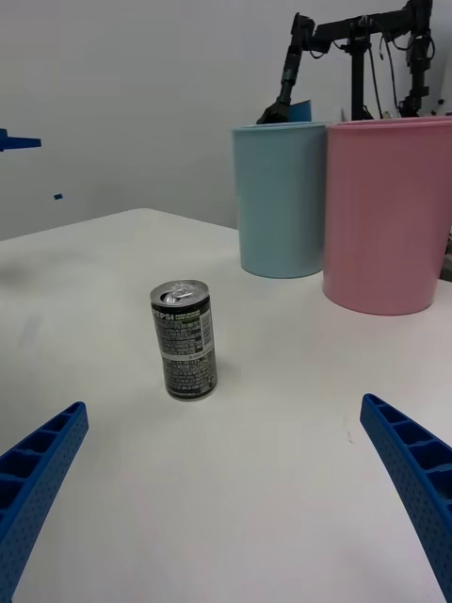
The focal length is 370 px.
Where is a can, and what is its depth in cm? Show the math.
Location: (184, 338)
Endpoints: (178, 280), (191, 400)
Size in pixels = √((191 - 178)² + (400 - 280)²) = 121 px
Physical size ≈ 11.3 cm
Depth = focal length · physical size / size in pixels = 370 · 11.3 / 121 = 34.6 cm
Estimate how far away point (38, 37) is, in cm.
124.9
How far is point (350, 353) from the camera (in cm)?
40.1
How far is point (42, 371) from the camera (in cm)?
40.8
